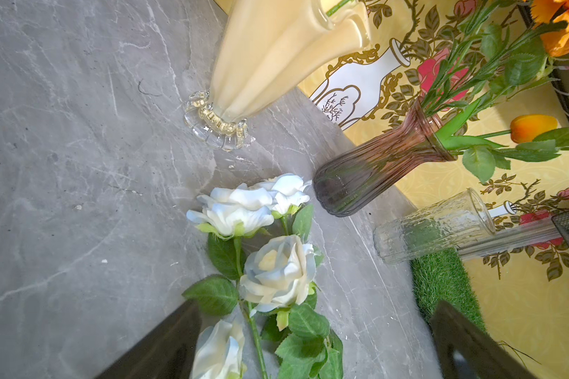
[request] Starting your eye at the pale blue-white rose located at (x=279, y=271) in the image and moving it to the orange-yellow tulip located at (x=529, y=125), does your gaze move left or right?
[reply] right
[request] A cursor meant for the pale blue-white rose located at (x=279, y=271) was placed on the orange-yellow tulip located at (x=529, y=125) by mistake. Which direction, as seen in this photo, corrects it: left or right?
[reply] left
